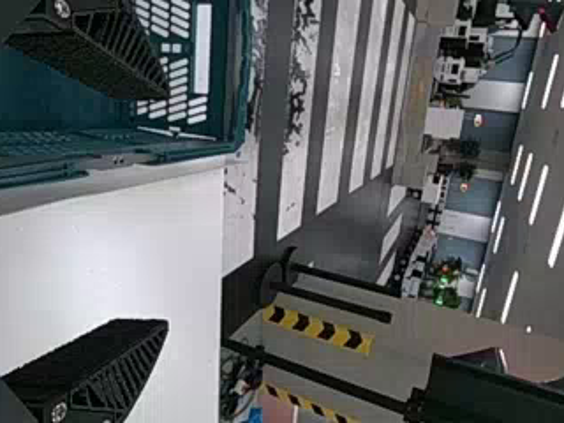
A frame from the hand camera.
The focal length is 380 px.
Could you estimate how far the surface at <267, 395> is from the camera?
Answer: about 9.8 ft
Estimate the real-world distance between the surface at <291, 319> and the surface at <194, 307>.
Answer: about 6.8 ft
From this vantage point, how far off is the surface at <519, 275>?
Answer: about 25.0 ft
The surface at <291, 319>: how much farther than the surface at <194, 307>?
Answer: about 6.5 ft
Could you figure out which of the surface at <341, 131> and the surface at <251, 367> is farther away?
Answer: the surface at <341, 131>
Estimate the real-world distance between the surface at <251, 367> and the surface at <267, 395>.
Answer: about 1.6 ft
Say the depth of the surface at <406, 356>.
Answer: about 7.9 ft
